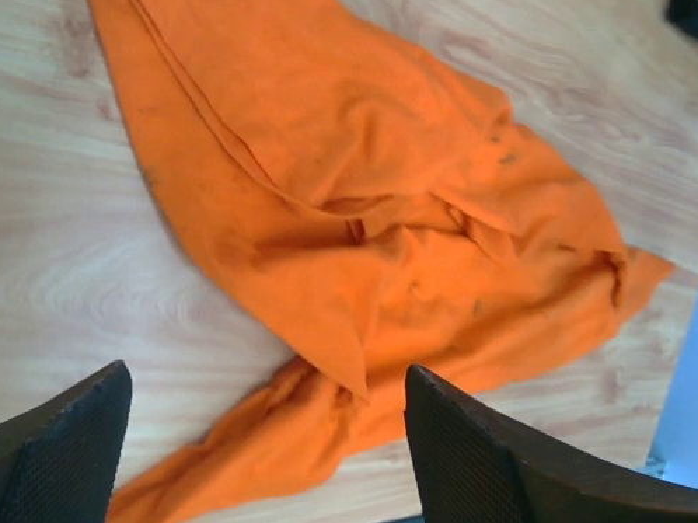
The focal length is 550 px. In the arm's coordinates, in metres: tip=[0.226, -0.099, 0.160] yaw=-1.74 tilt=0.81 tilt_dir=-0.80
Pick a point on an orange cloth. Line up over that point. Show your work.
Orange cloth: pixel (359, 188)
Where the gripper would land: (107, 283)
Offset right in the image ≈ 0.142 m
Offset up in the image ≈ 0.046 m
Image right, in the arm's axes = (cos(yaw), sin(yaw)) = (cos(-1.74), sin(-1.74)) = (-0.168, -0.986)
Image up, in the arm's axes = (-sin(yaw), cos(yaw)) = (0.986, -0.168)
Move = offset right · image right + offset up · image up = 0.142 · (-0.168, -0.986) + 0.046 · (0.986, -0.168) = (0.022, -0.148) m
Goal = tip + move = (0.226, -0.099) + (0.022, -0.148) = (0.248, -0.247) m
Distance to move = √(0.022² + (-0.148)²) = 0.150 m
Already lined up (within 0.02 m)? 0.150 ≥ 0.02, so no
